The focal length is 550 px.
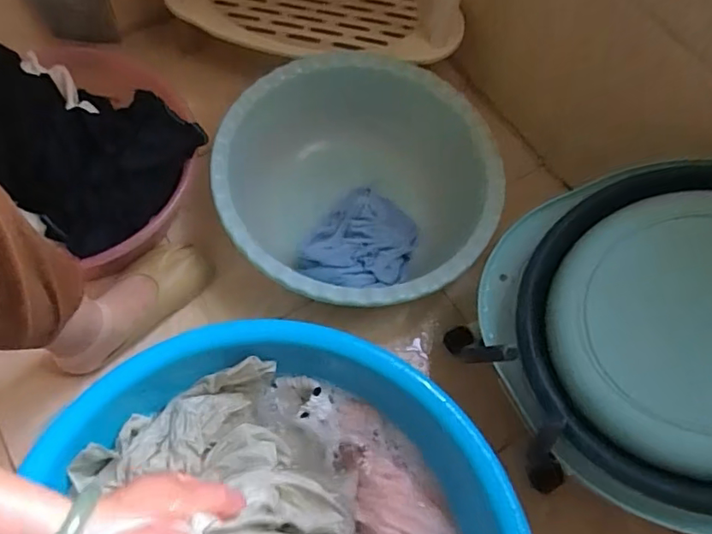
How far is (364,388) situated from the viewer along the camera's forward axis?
0.62m

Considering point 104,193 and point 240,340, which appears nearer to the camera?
point 240,340

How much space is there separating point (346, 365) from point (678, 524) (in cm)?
33.7

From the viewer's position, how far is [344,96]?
819 mm

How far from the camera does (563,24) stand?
0.78 meters

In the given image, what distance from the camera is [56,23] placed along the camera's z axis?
0.82m

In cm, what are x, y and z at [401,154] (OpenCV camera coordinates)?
(7.0, -17.3, 86.2)

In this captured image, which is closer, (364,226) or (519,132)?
(364,226)

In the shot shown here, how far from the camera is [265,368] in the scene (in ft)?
1.98

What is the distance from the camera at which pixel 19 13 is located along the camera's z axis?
0.77m

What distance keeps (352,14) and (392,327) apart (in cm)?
51.8

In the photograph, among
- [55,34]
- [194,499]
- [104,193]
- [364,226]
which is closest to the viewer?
[194,499]

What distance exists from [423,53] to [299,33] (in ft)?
0.66

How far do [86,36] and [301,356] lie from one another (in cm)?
63.1

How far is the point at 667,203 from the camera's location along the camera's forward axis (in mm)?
601

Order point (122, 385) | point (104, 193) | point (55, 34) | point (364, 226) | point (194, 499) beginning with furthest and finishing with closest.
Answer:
point (55, 34)
point (364, 226)
point (104, 193)
point (122, 385)
point (194, 499)

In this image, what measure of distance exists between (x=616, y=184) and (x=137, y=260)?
60.4cm

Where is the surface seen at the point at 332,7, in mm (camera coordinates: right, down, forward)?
(-40, -426, 910)

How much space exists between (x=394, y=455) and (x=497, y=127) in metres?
0.58

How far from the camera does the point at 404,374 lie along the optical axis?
0.58 meters

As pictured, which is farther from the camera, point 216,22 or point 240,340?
point 216,22

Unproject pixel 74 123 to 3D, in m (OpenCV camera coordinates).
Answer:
(-0.341, -0.173, 0.646)

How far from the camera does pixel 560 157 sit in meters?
0.88
